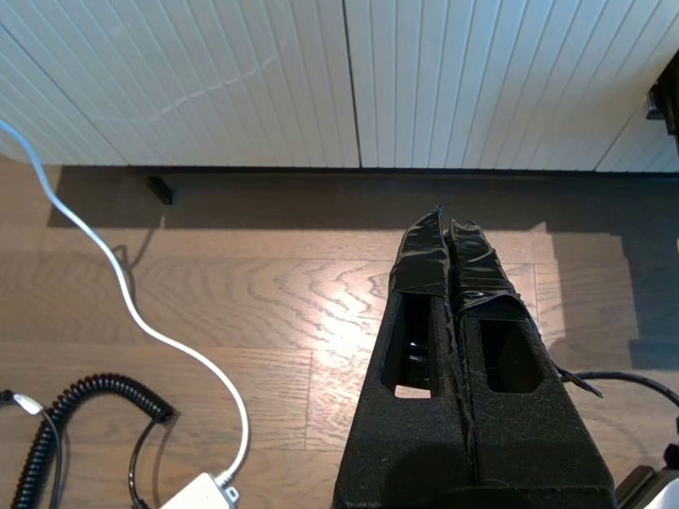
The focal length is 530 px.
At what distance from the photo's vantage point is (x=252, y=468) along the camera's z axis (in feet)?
2.245

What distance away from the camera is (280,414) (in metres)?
0.706

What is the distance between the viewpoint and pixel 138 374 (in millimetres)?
738

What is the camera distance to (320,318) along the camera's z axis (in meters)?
0.750

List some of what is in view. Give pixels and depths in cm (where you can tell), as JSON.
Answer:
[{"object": "curly black cord", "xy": [37, 463]}, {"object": "wood floor", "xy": [259, 285], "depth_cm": 77.3}, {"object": "ribbed panel", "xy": [277, 57], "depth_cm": 50.4}]

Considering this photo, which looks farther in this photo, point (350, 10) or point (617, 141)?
point (617, 141)

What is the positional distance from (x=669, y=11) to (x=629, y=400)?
1.592 feet

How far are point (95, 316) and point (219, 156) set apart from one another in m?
0.294

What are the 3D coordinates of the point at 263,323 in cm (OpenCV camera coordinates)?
(-10.3, 9.5, 75.2)

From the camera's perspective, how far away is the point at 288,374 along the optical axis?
72.4cm

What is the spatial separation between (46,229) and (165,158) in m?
0.259

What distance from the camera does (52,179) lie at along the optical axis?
0.845 meters

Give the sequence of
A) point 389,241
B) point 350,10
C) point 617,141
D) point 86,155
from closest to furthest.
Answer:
point 350,10 → point 617,141 → point 86,155 → point 389,241

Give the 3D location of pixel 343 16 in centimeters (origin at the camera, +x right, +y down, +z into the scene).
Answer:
(0.4, -19.9, 45.2)

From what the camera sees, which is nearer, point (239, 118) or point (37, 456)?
point (239, 118)

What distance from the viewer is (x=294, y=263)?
0.781 meters

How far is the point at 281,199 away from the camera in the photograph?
0.818 meters

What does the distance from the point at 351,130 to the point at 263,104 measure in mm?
100
